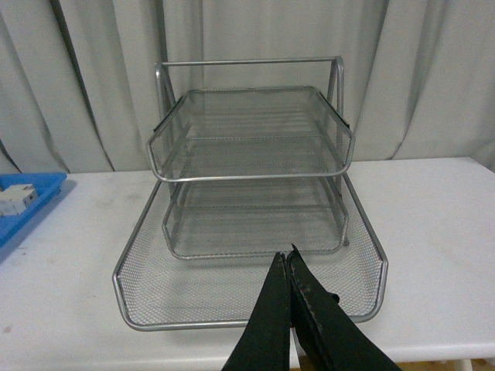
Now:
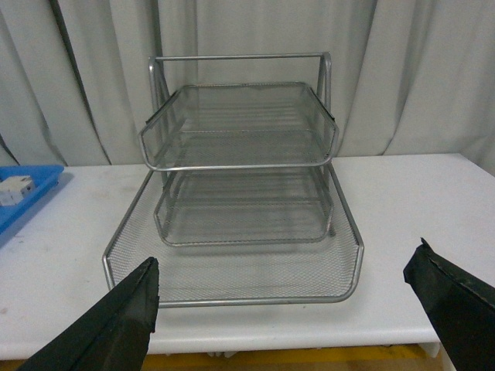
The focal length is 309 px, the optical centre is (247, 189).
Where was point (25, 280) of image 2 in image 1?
[29, 296]
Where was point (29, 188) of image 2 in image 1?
[31, 197]
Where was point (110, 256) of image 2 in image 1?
[120, 275]
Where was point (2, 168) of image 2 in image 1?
[3, 176]
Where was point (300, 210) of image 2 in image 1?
[311, 218]
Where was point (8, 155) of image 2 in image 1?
[10, 163]
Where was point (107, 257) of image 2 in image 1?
[117, 275]
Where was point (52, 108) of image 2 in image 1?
[54, 115]
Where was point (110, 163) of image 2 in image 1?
[113, 170]
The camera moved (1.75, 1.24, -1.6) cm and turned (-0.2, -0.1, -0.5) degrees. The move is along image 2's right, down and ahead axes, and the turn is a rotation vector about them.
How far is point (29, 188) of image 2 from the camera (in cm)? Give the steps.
In image 1: (31, 197)
Lens distortion: small
Corrected for the turn = (31, 197) rotated by (0.2, 0.1, 0.5) degrees = (32, 194)
Shift in y = 194 − 188 = 6 px, too small to triangulate
Estimated depth ≈ 62.7 cm
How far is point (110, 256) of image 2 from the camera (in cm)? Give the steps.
In image 1: (120, 275)
Lens distortion: small
Corrected for the turn = (120, 275) rotated by (0.2, 0.1, 0.5) degrees = (120, 273)
Shift in y = 273 − 256 = 17 px
Pixels from centre = 273 − 189 = 84 px
Depth = (focal length × move down − pixels from centre × move ahead) / shift = (309 × 1.24 − 84 × (-1.6)) / 17 = (383.16 − (-134.4)) / 17 = 517.56 / 17 = 30.4 cm
